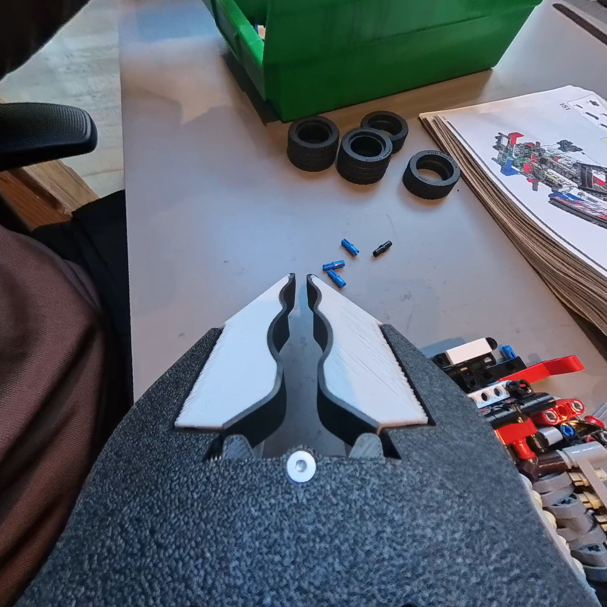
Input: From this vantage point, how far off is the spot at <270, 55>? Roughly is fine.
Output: 19 centimeters
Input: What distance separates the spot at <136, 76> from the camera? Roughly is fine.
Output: 27 centimeters
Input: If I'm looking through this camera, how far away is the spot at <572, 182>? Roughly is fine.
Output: 20 centimeters
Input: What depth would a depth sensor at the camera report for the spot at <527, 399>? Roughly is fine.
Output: 12 centimeters
